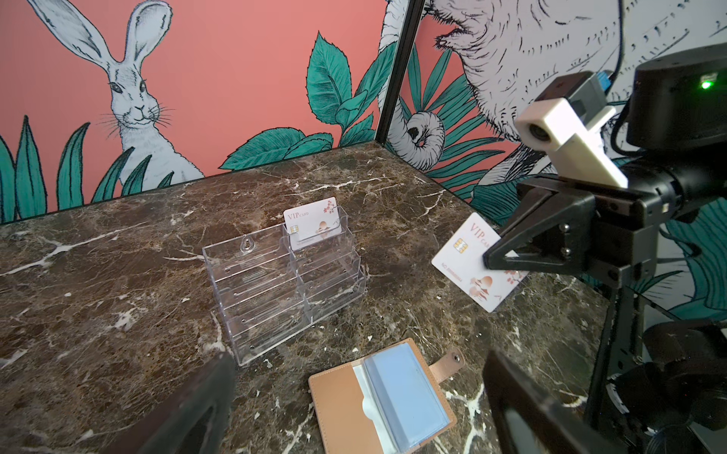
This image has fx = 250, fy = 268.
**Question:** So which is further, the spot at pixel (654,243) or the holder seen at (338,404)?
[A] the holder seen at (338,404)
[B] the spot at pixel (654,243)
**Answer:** [A]

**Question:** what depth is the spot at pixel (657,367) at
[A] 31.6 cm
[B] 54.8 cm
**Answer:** [A]

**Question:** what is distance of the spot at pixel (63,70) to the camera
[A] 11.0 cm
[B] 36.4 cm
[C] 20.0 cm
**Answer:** [B]

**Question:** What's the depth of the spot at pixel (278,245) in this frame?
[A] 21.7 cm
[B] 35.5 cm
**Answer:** [B]

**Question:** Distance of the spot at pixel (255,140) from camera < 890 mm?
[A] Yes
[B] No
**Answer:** [A]

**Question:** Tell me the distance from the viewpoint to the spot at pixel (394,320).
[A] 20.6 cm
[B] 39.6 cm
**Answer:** [B]

